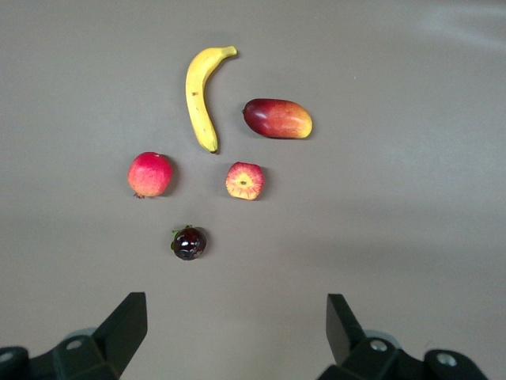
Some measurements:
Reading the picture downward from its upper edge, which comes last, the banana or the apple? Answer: the apple
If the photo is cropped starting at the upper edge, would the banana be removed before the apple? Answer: yes
